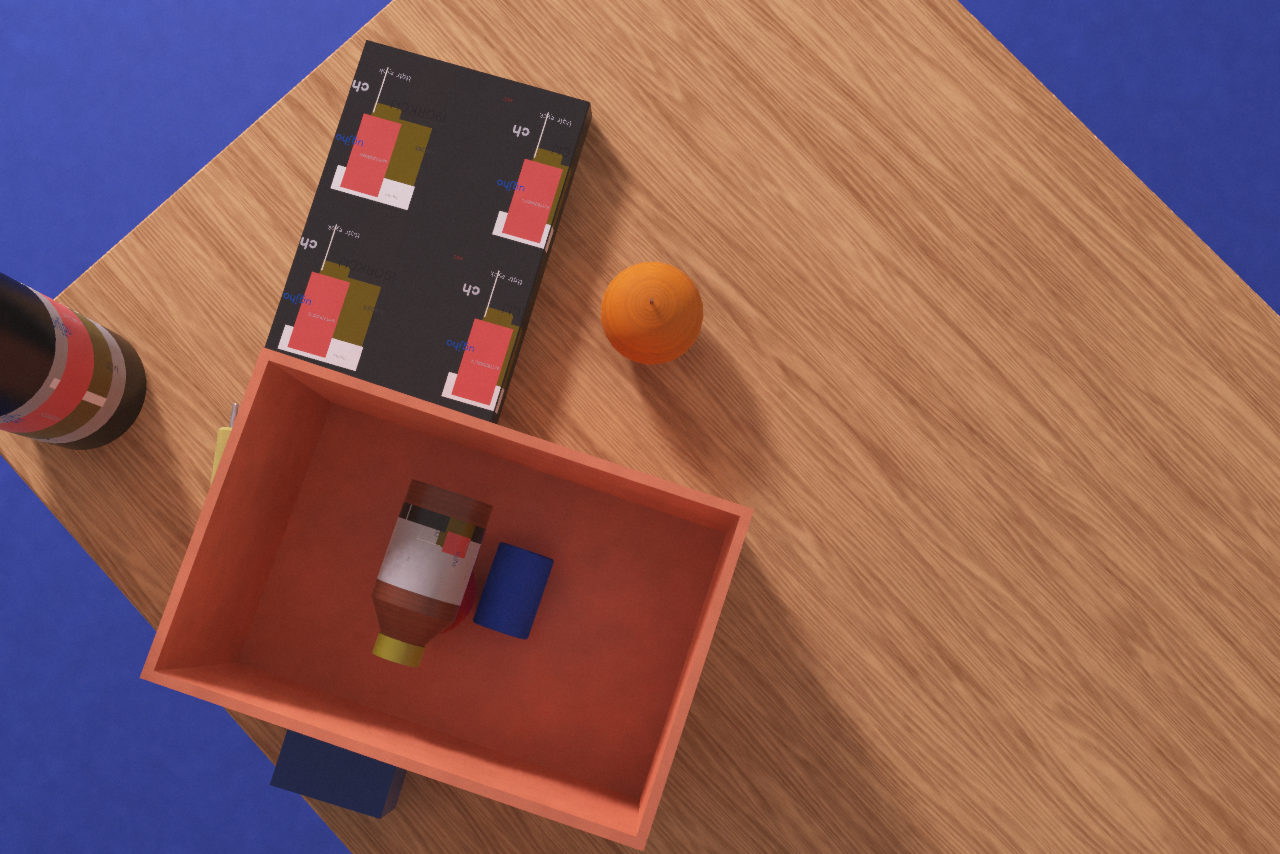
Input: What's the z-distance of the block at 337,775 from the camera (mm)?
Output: About 932 mm
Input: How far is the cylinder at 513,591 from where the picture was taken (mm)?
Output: About 958 mm
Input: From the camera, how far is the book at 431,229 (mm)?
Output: About 1003 mm
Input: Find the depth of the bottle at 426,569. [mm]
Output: About 881 mm
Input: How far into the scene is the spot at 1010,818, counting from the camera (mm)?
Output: About 976 mm
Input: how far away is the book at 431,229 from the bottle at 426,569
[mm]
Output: About 253 mm
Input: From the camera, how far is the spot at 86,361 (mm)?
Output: About 914 mm
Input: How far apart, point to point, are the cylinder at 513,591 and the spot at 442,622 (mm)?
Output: About 78 mm
